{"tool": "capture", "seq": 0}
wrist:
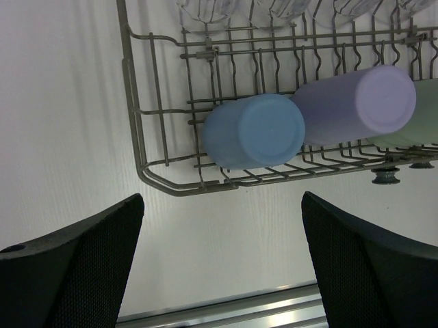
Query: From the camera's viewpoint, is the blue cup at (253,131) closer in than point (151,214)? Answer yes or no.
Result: Yes.
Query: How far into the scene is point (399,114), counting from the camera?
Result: Around 235 millimeters.
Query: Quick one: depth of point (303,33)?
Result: Around 356 millimeters.
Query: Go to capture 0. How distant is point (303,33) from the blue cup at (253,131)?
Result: Around 221 millimeters.
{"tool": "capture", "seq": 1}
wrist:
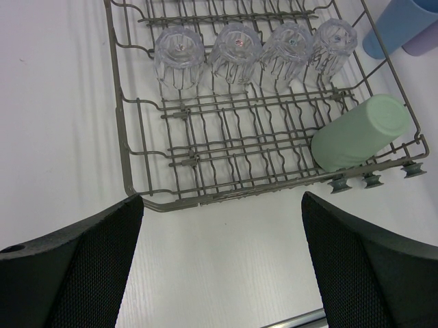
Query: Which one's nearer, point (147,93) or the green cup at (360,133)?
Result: The green cup at (360,133).
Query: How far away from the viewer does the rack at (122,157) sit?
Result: Around 314 millimeters.
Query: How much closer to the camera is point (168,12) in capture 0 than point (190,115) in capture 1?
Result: 110 millimeters.
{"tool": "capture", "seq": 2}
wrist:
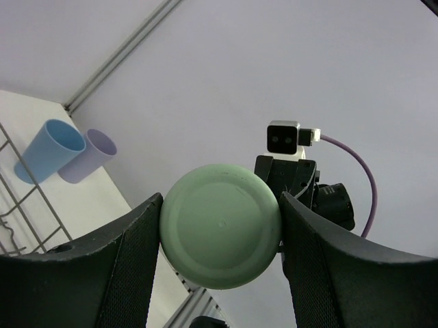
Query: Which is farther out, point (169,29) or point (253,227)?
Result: Point (169,29).
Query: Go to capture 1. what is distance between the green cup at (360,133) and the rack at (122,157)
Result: Around 300 millimeters.
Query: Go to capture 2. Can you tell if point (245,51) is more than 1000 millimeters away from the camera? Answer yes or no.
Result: No.
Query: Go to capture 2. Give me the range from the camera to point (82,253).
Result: Around 69 millimeters.
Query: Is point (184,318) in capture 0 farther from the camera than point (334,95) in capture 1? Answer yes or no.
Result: No.
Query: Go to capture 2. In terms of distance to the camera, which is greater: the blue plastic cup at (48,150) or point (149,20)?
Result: Point (149,20).
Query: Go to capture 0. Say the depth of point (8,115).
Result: Around 322 millimeters.
